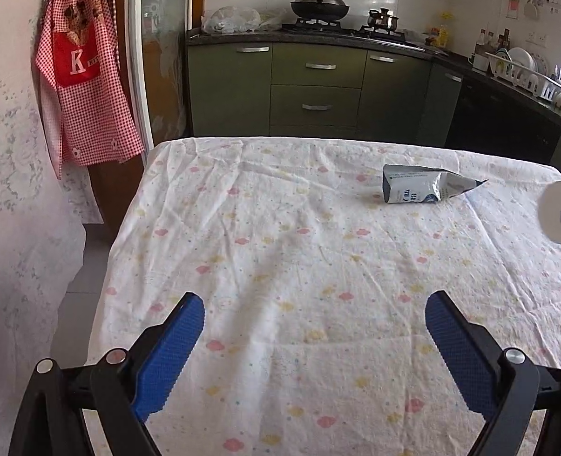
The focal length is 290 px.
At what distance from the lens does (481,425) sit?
0.105m

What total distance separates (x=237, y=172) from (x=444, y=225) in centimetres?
20.4

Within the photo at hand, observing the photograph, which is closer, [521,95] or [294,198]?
[294,198]

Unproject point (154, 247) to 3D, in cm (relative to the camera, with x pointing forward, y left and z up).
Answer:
(21.1, 9.9, -1.5)

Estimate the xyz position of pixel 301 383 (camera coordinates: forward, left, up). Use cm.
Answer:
(13.9, -1.0, -8.4)

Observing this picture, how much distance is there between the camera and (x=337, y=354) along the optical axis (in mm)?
152

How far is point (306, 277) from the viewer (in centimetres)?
19.4

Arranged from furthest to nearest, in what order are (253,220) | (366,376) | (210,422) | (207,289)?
(253,220) → (207,289) → (366,376) → (210,422)

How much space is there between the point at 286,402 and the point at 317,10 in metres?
1.596

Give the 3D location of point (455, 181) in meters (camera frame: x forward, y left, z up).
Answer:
(0.262, -0.185, 0.049)

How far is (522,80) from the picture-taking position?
2.791ft

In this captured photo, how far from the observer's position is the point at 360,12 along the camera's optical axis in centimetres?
142.2

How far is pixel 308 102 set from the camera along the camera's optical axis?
1336 mm

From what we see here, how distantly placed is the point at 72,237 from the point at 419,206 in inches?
38.97

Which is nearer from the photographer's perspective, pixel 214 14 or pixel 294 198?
pixel 294 198

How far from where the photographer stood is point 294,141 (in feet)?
0.979

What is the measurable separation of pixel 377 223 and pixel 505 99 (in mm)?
1094

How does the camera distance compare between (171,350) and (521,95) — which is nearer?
(171,350)

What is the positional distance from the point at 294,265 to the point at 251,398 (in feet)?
0.323

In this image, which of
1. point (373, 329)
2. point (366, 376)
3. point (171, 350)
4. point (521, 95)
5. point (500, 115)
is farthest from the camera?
point (500, 115)

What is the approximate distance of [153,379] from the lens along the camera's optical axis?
70 millimetres

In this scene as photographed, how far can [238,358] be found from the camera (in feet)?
0.487

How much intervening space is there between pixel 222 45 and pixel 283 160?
1.159 metres
